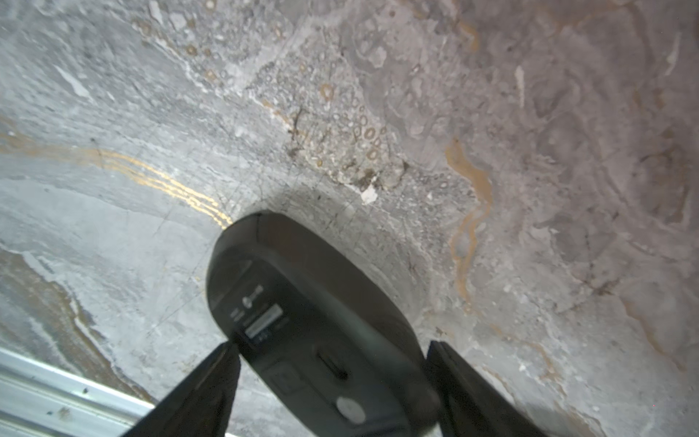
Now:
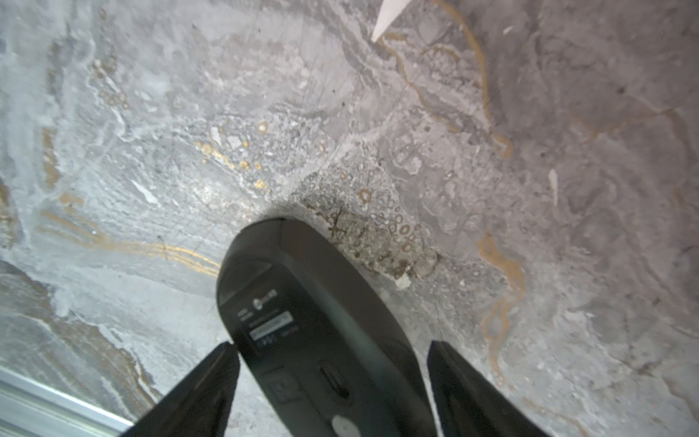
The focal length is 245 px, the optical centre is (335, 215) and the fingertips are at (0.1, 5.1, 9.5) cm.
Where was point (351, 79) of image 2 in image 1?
out of view
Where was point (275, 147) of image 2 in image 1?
[226, 29]
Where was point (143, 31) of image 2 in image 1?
out of view
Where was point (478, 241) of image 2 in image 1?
[445, 147]
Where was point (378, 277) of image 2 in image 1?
[342, 189]
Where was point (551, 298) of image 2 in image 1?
[517, 212]
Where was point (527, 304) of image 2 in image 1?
[494, 220]
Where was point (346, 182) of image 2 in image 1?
[306, 76]
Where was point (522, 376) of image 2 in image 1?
[489, 301]
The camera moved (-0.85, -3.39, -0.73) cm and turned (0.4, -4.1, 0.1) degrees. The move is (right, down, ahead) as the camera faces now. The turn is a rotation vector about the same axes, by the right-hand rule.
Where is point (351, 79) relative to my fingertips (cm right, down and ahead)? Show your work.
In image 1: out of view, so can't triangulate
Depth: about 8.6 cm
Right of the camera: about 0.6 cm
Down from the camera: about -4.4 cm
From the fingertips = (right, down, depth) - fingertips = (0.6, -4.4, 8.6) - (0.1, 5.1, 9.5) = (0.5, -9.5, -0.9) cm
Between the fingers? no
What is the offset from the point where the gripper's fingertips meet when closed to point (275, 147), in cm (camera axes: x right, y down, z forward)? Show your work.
In image 1: (226, 29)
Lens distortion: small
Without the rotation = (226, 29) rotated by (-0.4, 4.1, -0.1) degrees = (247, 37)
Shift in y = 37 - 147 = -110 px
Pixels from centre = 37 - 215 = -178 px
Depth = (focal length * move down - pixels from centre * move ahead) / shift = (245 * (-3.39) - (-178) * (-0.73)) / (-110) = (-830.55 - 129.94) / (-110) = -960.49 / (-110) = 8.7 cm
Right of the camera = (x - centre x) * depth / focal length = (275 - 335) * 8.7 / 245 = -2.1 cm
Down from the camera = (y - centre y) * depth / focal length = (147 - 215) * 8.7 / 245 = -2.4 cm
From the fingertips = (right, down, depth) - fingertips = (-2.1, -2.4, 8.7) - (0.1, 5.1, 9.5) = (-2.2, -7.5, -0.8) cm
Between the fingers? no
